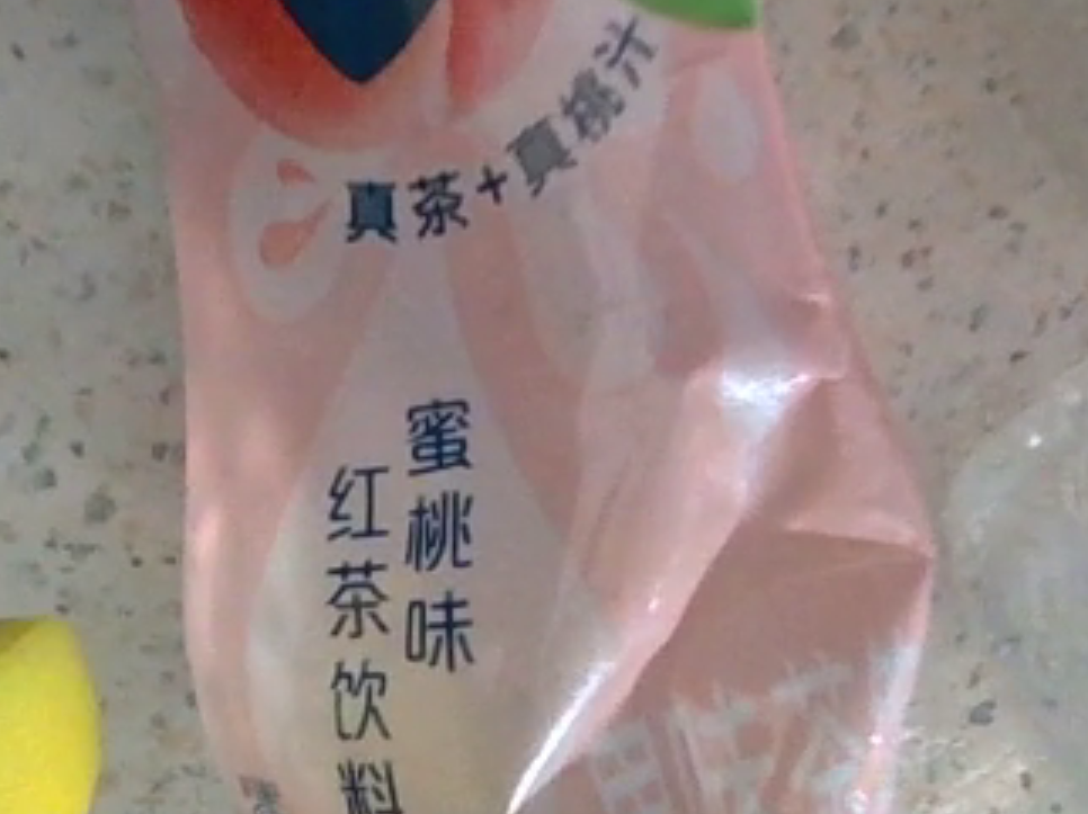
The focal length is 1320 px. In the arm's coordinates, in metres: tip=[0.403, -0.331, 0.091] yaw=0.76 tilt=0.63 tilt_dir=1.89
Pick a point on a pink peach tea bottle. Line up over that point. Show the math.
Pink peach tea bottle: at (488, 352)
Spot straight below the gripper: (631, 659)
Gap right in the image ~ -0.011 m
Gap up in the image ~ 0.024 m
Image right, in the arm's axes = (cos(yaw), sin(yaw)) = (cos(0.76), sin(0.76)) = (0.725, 0.689)
Image up, in the arm's axes = (-sin(yaw), cos(yaw)) = (-0.689, 0.725)
Move = gap right * image right + gap up * image up = -0.011 * (0.725, 0.689) + 0.024 * (-0.689, 0.725) = (-0.025, 0.010) m
New position = tip + move = (0.403, -0.331) + (-0.025, 0.010) = (0.378, -0.321) m
Distance to move = sqrt((-0.025)**2 + 0.010**2) = 0.027 m
Lined up to begin with (within 0.02 m)? 0.027 >= 0.02, so no
